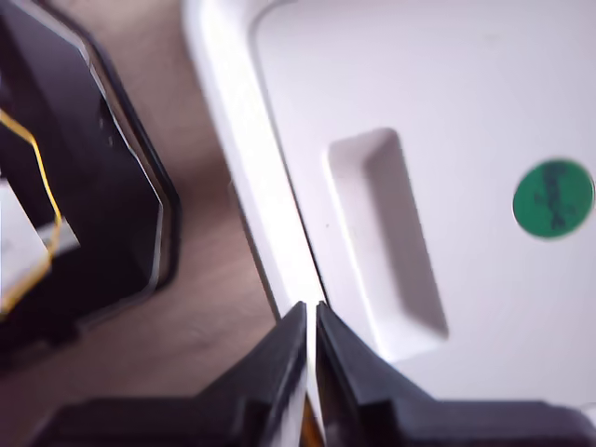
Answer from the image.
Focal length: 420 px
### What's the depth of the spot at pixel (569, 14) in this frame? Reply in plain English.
Roughly 17.0 cm from the viewpoint.

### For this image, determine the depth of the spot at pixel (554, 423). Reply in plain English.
5.3 cm or so.

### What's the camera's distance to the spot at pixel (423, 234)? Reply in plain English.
It's 18.4 cm away.

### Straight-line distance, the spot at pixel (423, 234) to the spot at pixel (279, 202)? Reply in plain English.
6.4 cm

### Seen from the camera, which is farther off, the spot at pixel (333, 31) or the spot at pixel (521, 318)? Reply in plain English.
The spot at pixel (521, 318) is the more distant one.

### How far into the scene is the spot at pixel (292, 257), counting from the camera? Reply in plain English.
Close to 17.9 cm.

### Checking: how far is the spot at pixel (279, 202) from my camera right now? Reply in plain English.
The depth is 17.5 cm.

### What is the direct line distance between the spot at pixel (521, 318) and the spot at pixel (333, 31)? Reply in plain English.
Estimated: 15.0 cm.

